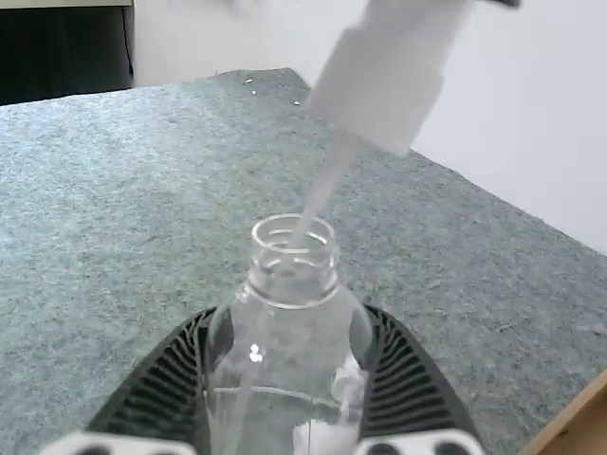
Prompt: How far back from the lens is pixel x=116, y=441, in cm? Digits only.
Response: 7.2

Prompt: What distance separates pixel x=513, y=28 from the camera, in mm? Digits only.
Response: 409

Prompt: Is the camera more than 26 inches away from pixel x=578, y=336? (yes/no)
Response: No.

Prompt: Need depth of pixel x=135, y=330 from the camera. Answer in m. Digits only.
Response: 0.265

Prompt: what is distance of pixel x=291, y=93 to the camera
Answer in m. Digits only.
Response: 0.556

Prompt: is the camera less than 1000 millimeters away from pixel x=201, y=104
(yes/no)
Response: Yes.

